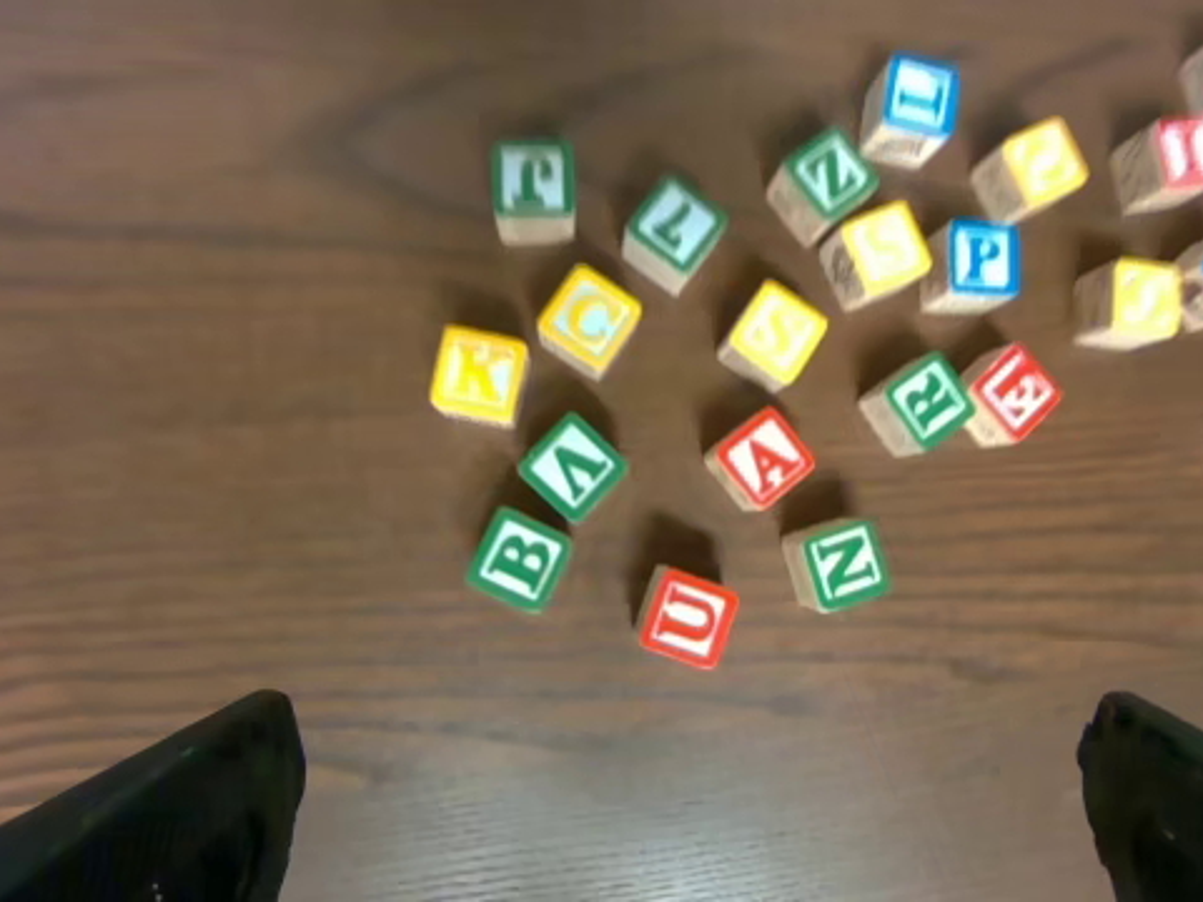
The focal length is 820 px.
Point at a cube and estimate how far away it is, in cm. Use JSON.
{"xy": [820, 186], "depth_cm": 32.4}
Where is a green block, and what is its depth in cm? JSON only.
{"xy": [570, 467], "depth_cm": 30.1}
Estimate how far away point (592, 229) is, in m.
0.340
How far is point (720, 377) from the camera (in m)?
0.342
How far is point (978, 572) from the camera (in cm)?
35.2
